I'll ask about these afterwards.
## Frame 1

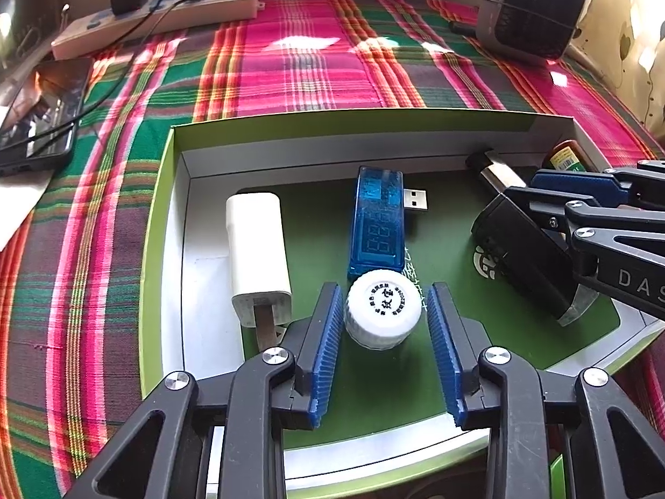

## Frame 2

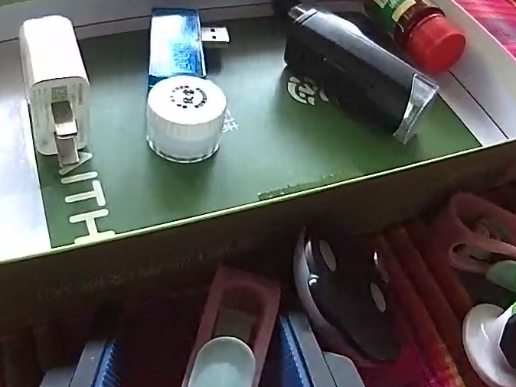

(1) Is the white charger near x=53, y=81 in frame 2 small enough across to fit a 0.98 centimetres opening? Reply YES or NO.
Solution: NO
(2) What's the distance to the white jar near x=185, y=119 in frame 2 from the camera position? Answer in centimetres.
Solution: 15.2 centimetres
